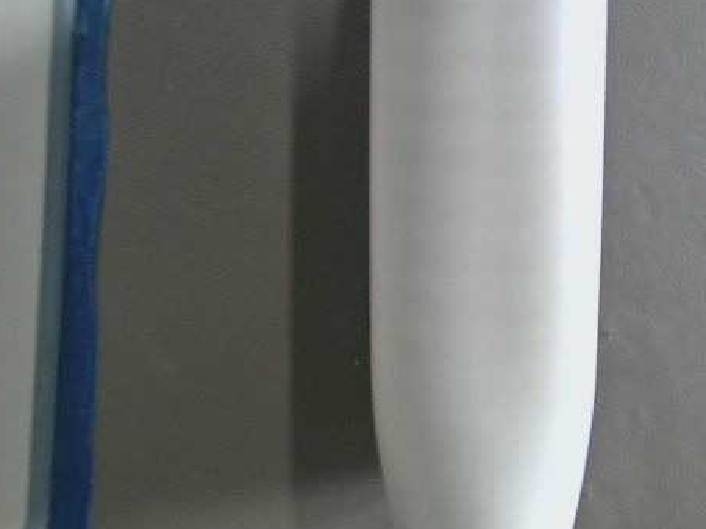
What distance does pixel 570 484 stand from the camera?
101 mm

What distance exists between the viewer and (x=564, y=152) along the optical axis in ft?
0.328

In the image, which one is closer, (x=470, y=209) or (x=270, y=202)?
(x=470, y=209)

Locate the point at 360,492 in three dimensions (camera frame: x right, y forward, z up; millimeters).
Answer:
(2, 183, -57)

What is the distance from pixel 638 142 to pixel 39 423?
165mm

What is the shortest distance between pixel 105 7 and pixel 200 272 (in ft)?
0.227

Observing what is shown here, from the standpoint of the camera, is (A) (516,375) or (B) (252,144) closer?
(A) (516,375)

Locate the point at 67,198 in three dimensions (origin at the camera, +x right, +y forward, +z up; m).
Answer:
(-0.070, 0.183, 0.016)

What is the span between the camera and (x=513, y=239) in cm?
9.8

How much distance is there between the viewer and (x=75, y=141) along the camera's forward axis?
0.183 m

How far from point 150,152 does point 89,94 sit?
2.0 centimetres

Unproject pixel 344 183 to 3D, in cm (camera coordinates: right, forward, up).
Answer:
(-0.2, 18.1, 2.0)

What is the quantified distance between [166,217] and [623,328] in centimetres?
11.8

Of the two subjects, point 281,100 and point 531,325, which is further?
point 281,100

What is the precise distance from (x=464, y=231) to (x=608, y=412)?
4.11 inches

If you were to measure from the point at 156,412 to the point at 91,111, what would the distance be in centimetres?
7.6

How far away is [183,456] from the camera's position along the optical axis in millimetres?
185

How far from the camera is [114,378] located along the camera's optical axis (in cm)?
18.5

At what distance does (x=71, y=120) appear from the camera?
0.183 m

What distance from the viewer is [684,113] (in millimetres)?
176

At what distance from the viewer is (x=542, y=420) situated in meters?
0.097
